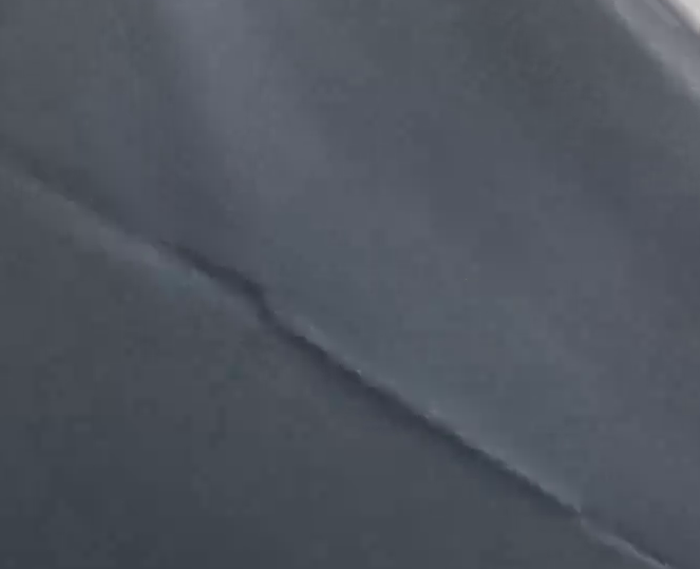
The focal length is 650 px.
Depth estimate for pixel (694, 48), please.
About 35.2 cm.
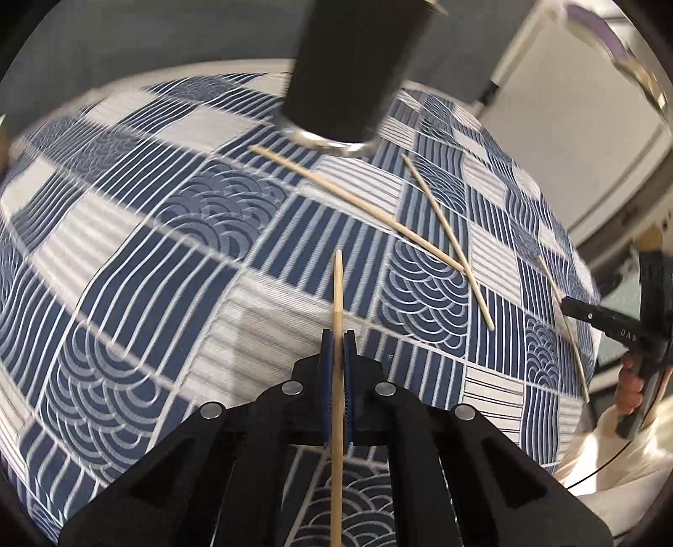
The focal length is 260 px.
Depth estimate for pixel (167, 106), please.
About 18.9 cm.
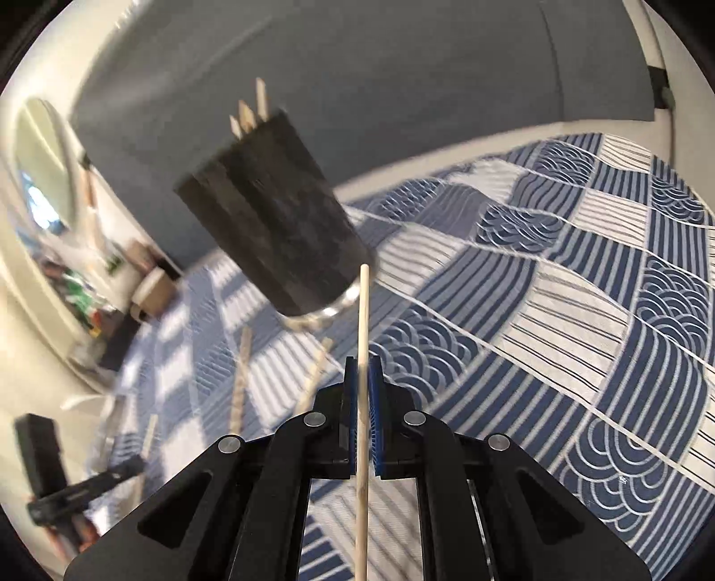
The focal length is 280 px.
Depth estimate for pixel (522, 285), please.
About 16.0 cm.
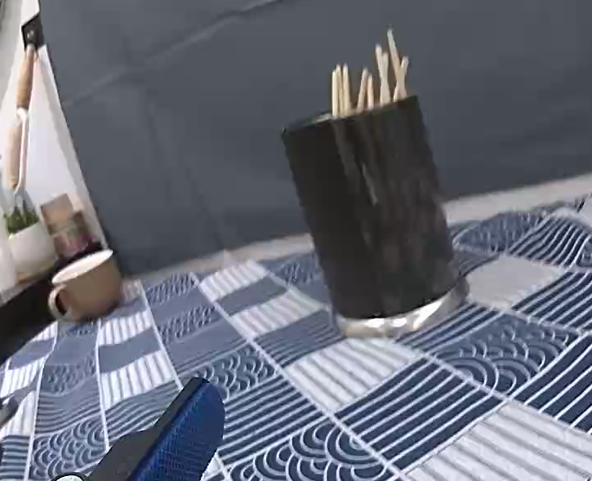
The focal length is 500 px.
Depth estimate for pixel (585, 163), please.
About 52.5 cm.
